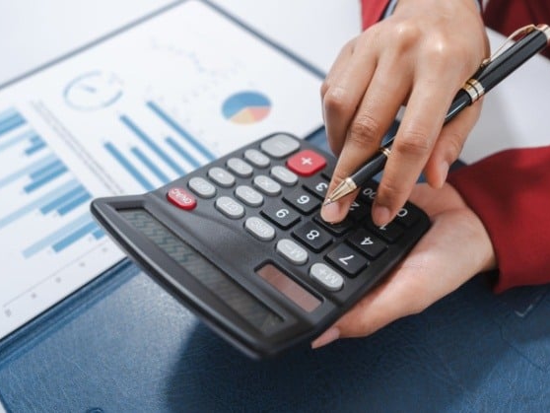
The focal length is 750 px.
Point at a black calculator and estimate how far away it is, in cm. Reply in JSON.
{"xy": [259, 242], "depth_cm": 31.3}
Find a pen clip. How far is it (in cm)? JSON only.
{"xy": [508, 43], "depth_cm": 39.1}
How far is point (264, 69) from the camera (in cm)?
44.2
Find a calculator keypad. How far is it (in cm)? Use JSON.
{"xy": [295, 215], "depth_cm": 32.5}
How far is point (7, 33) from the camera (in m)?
0.461
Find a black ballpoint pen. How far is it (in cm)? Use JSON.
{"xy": [464, 96], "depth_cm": 33.4}
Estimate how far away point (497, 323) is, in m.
0.334
